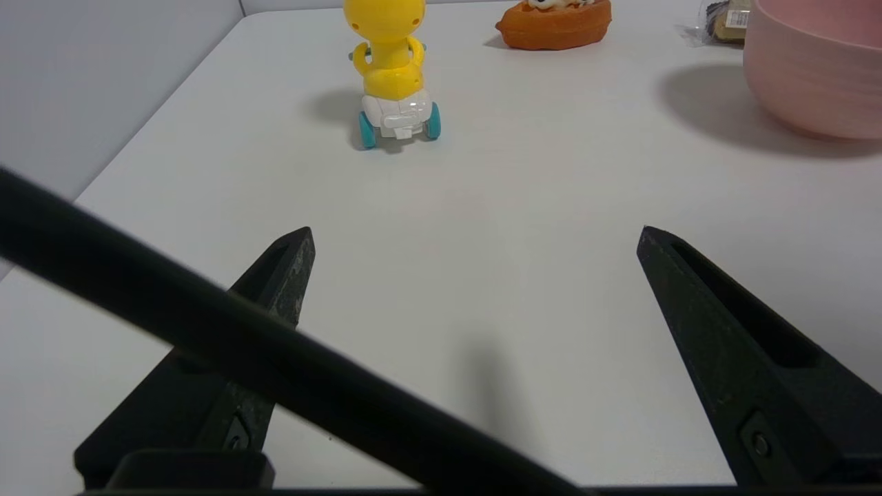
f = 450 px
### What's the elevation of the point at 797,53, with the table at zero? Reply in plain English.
It's 5.9 centimeters up.

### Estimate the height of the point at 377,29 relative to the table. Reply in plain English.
Its height is 8.1 centimeters.

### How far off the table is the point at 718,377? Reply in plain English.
Its height is 9.2 centimeters.

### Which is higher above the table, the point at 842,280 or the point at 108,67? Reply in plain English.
It's the point at 108,67.

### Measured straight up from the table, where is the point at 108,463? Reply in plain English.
Its height is 11.4 centimeters.

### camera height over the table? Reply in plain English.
It's 17.4 centimeters up.

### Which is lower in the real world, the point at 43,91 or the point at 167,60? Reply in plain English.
It's the point at 167,60.

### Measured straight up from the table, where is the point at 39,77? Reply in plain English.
Its height is 6.5 centimeters.

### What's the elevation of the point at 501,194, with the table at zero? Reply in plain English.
Its height is 0.0 centimeters.

